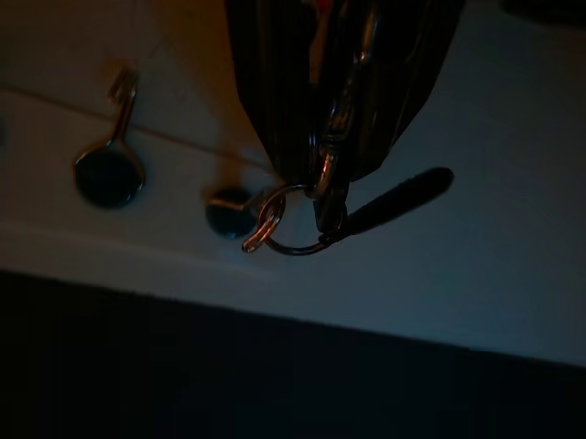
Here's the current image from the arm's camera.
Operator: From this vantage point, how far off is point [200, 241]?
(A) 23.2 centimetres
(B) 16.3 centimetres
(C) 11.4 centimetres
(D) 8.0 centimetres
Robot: B
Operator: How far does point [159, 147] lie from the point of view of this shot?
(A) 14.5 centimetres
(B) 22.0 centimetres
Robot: A
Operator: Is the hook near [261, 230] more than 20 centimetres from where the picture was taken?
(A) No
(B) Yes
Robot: A
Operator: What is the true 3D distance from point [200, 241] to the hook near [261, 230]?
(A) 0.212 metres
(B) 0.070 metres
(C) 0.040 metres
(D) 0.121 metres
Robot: C
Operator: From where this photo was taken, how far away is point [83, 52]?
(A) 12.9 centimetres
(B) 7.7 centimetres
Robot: A
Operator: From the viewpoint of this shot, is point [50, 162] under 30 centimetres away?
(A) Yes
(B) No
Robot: A
